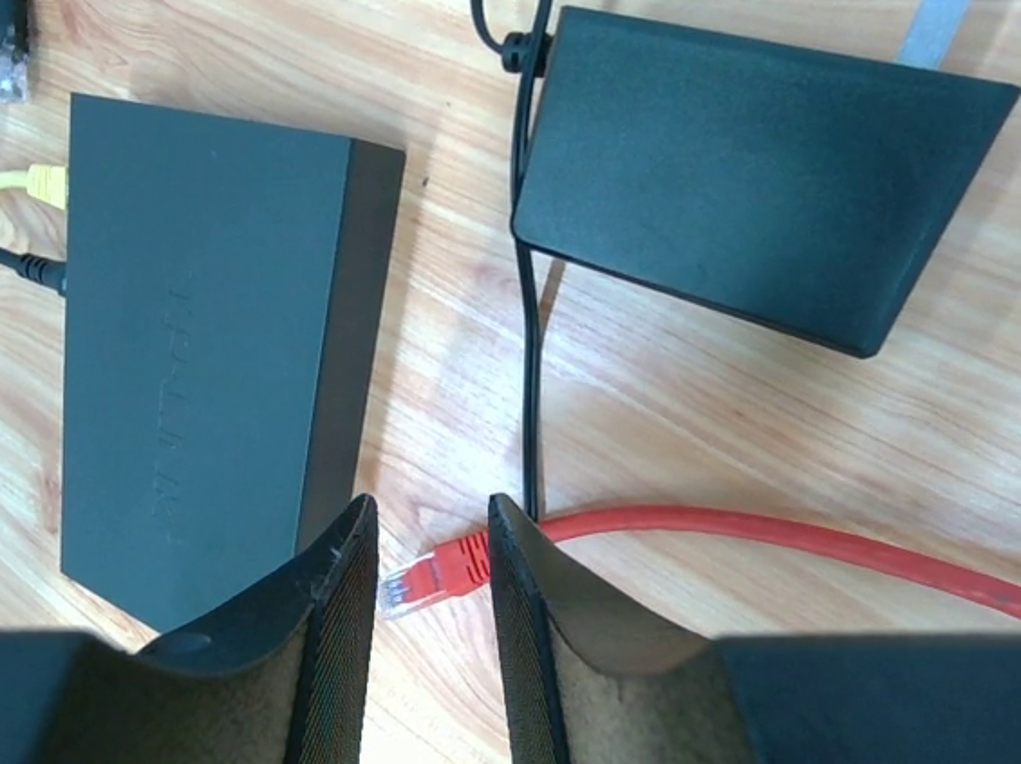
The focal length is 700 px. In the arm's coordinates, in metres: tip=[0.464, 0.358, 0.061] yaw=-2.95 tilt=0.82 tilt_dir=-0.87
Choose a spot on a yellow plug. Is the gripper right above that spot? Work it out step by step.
Yellow plug: pixel (46, 186)
Where the gripper would land: (503, 475)
Error right in the picture ≈ -0.149 m
Error up in the picture ≈ 0.082 m
Picture right, in the arm's axes = (cos(yaw), sin(yaw)) = (cos(-2.95), sin(-2.95)) = (-0.982, -0.190)
Picture up, in the arm's axes = (-sin(yaw), cos(yaw)) = (0.190, -0.982)
Move = error right · picture right + error up · picture up = -0.149 · (-0.982, -0.190) + 0.082 · (0.190, -0.982) = (0.162, -0.052) m
New position = tip + move = (0.464, 0.358) + (0.162, -0.052) = (0.626, 0.306) m
Length of the move = √(0.162² + (-0.052)²) = 0.170 m
Lined up (within 0.02 m)? 0.170 ≥ 0.02, so no
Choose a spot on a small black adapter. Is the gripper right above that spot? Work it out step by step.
Small black adapter: pixel (232, 241)
Where the gripper would land: (503, 475)
Error right in the picture ≈ -0.064 m
Error up in the picture ≈ 0.060 m
Picture right, in the arm's axes = (cos(yaw), sin(yaw)) = (cos(-2.95), sin(-2.95)) = (-0.982, -0.190)
Picture up, in the arm's axes = (-sin(yaw), cos(yaw)) = (0.190, -0.982)
Move = error right · picture right + error up · picture up = -0.064 · (-0.982, -0.190) + 0.060 · (0.190, -0.982) = (0.074, -0.047) m
New position = tip + move = (0.464, 0.358) + (0.074, -0.047) = (0.538, 0.311) m
Length of the move = √(0.074² + (-0.047)²) = 0.088 m
Lined up (within 0.02 m)? 0.088 ≥ 0.02, so no
